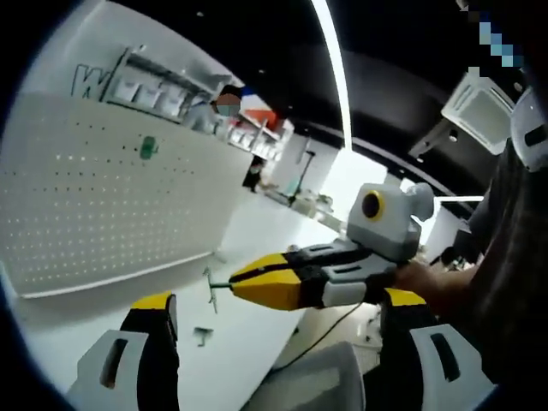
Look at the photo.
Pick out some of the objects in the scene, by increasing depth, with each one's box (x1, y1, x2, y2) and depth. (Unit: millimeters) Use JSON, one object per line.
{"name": "white storage bin", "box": [135, 85, 161, 108], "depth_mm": 1379}
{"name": "white storage bin", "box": [156, 92, 184, 116], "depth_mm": 1676}
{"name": "white storage bin", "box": [241, 134, 253, 148], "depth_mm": 3420}

